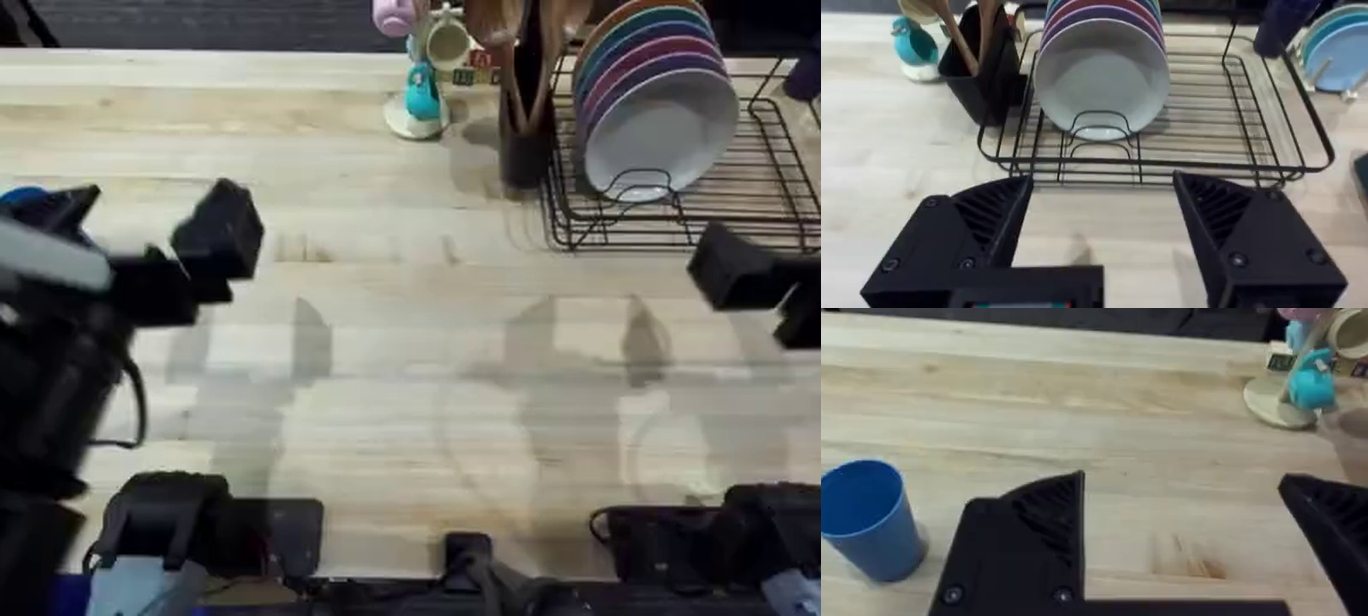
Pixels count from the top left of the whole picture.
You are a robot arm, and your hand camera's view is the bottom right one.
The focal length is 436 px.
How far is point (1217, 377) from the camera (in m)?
0.602
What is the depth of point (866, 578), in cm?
40.9
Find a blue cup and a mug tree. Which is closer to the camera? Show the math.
Blue cup: pixel (861, 519), depth ≈ 40.8 cm
Mug tree: pixel (1313, 345), depth ≈ 51.0 cm
Depths: 40.8 < 51.0
Closer: blue cup
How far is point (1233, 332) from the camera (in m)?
1.990
